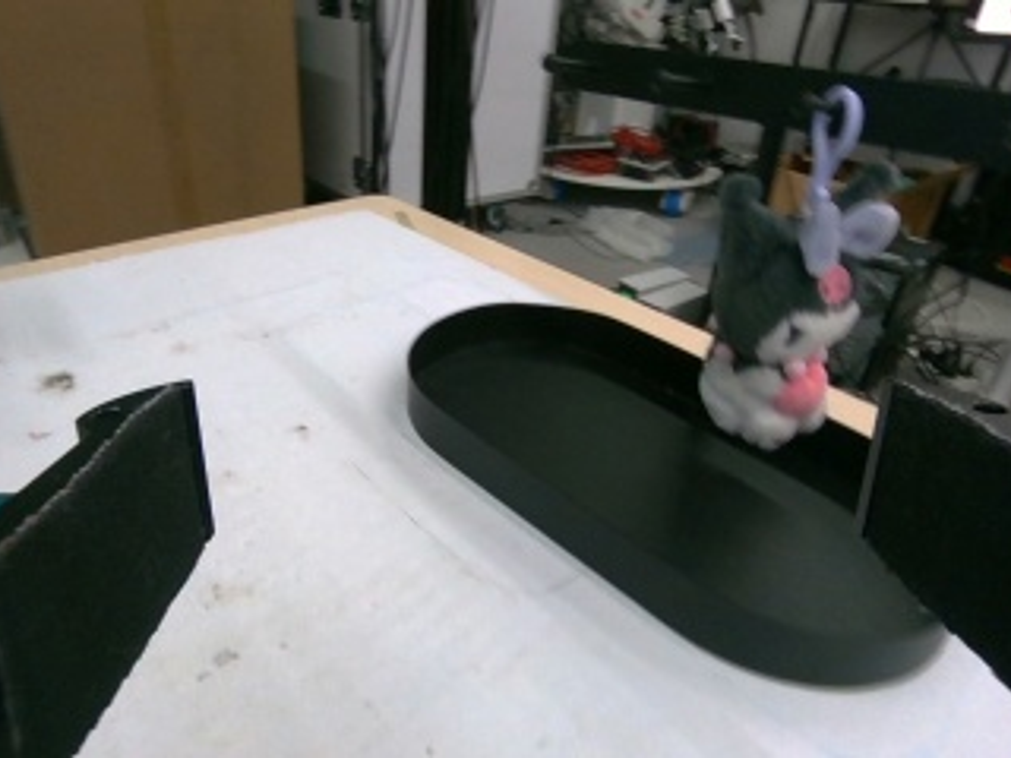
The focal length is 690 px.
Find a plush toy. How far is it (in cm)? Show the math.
Pixel: (781, 288)
Edge pixels: (723, 428), (853, 96)
Size in the image = sqrt((853 - 723)**2 + (428 - 96)**2) = 357 px
Physical size ~ 14.9 cm
Depth = focal length * physical size / size in the image = 690 * 14.9 / 357 = 28.8 cm
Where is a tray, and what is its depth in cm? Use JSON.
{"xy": [554, 399], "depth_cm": 41.1}
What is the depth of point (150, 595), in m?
0.074
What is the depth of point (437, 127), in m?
1.408
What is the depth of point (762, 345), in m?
0.294
